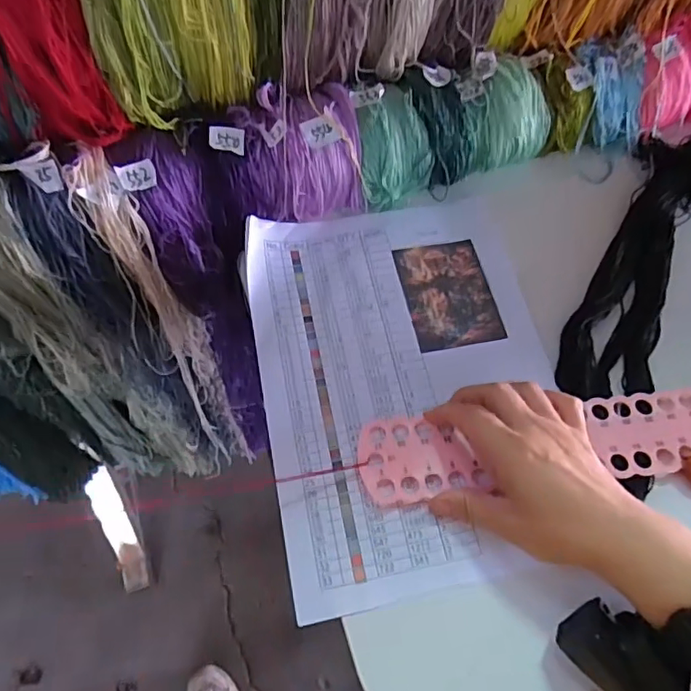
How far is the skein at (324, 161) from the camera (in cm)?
45.1
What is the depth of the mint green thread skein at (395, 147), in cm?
45.5
